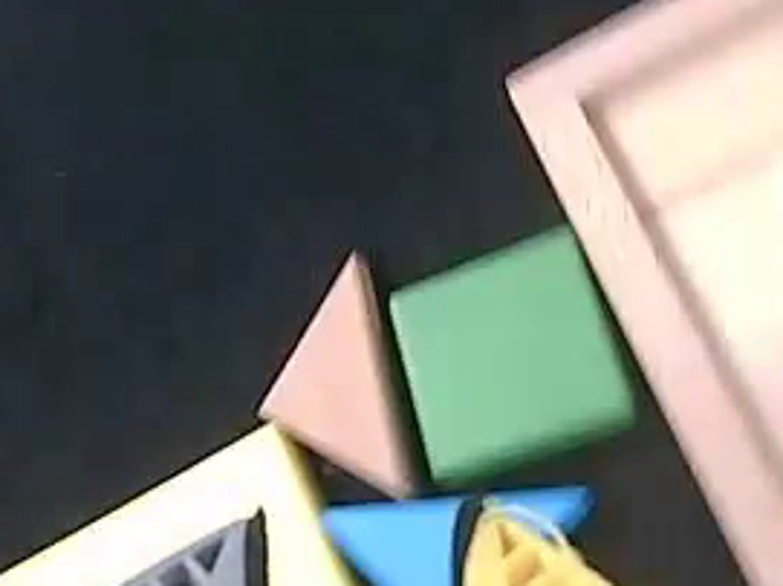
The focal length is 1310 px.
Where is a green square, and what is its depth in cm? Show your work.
Pixel: (507, 353)
Edges: (410, 390), (610, 324)
Apparent size = √((610 - 410)² + (390 - 324)²) = 211 px
True size ≈ 3.7 cm
Depth = focal length × true size / apparent size = 1310 × 3.7 / 211 = 23.0 cm
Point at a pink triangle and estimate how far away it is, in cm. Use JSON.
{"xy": [342, 396], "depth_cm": 24.3}
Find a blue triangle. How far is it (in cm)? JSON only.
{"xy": [400, 555], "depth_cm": 22.8}
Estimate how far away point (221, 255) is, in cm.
26.8
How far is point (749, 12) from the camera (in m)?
0.234
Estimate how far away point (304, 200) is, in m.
0.263
